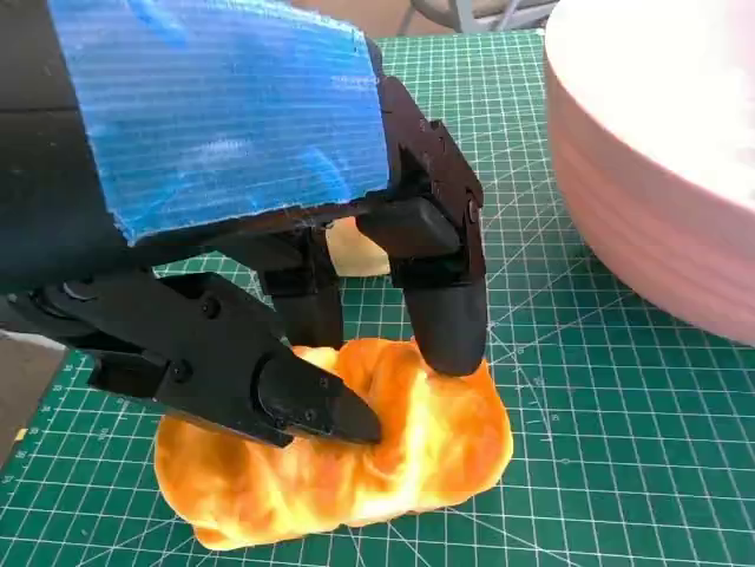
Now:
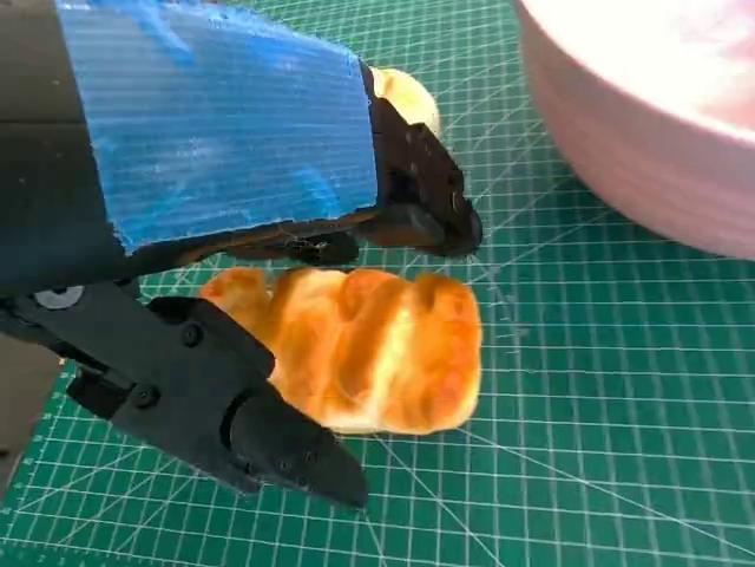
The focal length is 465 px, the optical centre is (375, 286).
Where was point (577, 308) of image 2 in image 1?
[607, 394]
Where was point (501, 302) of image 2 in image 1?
[528, 385]
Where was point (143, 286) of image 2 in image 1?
hidden
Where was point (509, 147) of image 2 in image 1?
[521, 228]
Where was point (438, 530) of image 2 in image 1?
out of view
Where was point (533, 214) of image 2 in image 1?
[552, 295]
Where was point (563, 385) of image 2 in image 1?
[604, 478]
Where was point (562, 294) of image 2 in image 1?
[590, 379]
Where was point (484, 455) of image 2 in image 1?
[524, 560]
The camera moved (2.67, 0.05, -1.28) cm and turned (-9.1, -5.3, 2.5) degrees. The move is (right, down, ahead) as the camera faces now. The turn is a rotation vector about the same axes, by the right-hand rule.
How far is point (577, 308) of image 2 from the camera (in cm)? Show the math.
Same point in image 1: (607, 394)
Lens distortion: small
With the camera's turn undone = (607, 394) rotated by (9.1, 5.3, -2.5) degrees = (660, 311)
Parallax in x = 660 - 577 = 83 px
Pixels from centre = 660 - 375 = 285 px
Depth = (focal length * move right - pixels from centre * move ahead) / parallax = (465 * 2.67 - 285 * (-1.28)) / 83 = (1241.55 - (-364.8)) / 83 = 1606.35 / 83 = 19.4 cm
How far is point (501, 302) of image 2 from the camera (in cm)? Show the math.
Same point in image 1: (528, 385)
Lens distortion: small
With the camera's turn undone = (528, 385) rotated by (9.1, 5.3, -2.5) degrees = (576, 304)
Parallax in x = 576 - 501 = 75 px
Pixels from centre = 576 - 375 = 201 px
Depth = (focal length * move right - pixels from centre * move ahead) / parallax = (465 * 2.67 - 201 * (-1.28)) / 75 = (1241.55 - (-257.28)) / 75 = 1498.83 / 75 = 20.0 cm
